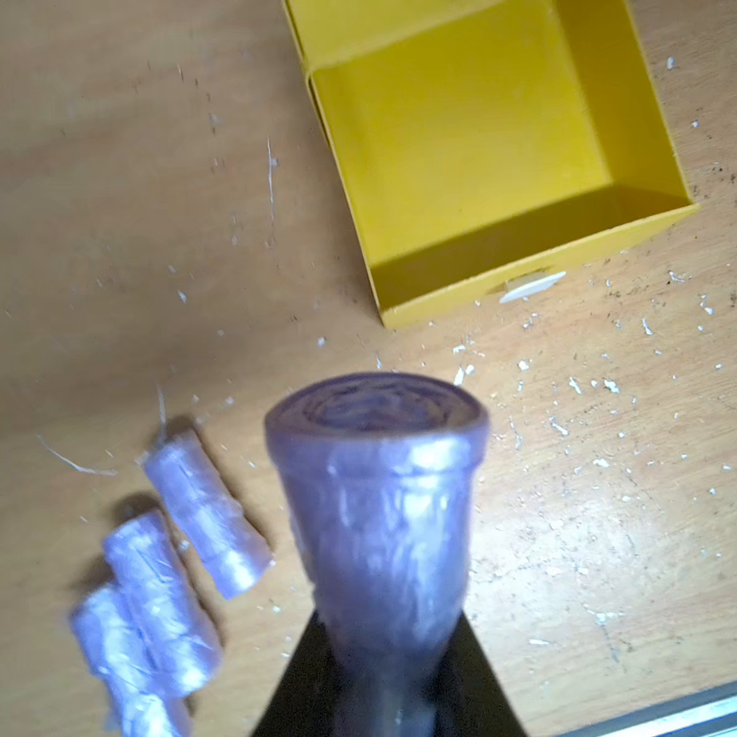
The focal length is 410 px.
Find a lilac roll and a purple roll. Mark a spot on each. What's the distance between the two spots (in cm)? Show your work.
Lilac roll: at (153, 715), depth ~ 26.1 cm
Purple roll: at (236, 556), depth ~ 26.3 cm
Gap across the image ~ 10.7 cm
Depth gap = 26.3 - 26.1 = 0.2 cm
Total distance = sqrt(gap across the image**2 + depth gap**2) = sqrt(10.7**2 + 0.2**2) = 10.7 cm
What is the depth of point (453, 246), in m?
0.288
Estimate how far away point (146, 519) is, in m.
0.274
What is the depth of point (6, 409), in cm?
29.9
